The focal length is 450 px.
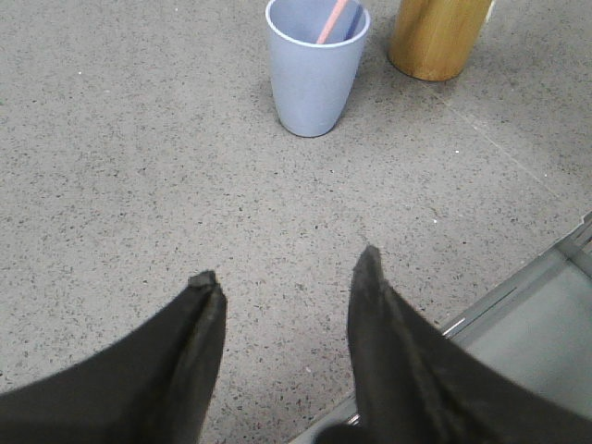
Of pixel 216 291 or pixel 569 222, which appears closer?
pixel 216 291

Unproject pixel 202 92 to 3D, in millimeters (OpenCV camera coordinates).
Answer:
(-92, -107, 443)

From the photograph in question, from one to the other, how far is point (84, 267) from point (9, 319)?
0.054 m

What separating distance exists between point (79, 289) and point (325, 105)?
230 millimetres

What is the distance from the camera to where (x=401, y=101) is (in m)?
0.449

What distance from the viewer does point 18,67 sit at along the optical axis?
449 millimetres

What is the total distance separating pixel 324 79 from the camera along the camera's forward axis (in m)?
0.345

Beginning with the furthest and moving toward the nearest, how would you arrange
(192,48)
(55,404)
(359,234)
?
(192,48) > (359,234) > (55,404)

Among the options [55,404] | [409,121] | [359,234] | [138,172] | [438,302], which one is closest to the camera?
[55,404]

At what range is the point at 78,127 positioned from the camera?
1.333ft

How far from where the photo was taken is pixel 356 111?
17.19 inches

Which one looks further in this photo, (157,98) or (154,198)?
(157,98)

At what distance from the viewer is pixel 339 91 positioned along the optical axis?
0.365 meters

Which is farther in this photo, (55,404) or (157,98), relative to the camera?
(157,98)

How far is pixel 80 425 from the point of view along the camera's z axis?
0.056 m

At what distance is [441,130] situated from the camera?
0.427 metres

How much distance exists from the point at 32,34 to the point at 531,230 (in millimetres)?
519

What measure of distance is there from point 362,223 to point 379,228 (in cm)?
1.4

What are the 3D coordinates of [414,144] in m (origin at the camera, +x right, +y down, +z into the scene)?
(0.108, -0.052, 0.414)

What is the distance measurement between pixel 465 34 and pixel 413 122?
0.312 feet

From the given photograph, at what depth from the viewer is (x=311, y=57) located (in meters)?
0.327

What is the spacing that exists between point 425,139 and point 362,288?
1.087ft

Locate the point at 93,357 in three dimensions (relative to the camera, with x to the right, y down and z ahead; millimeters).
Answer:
(-33, 25, 74)
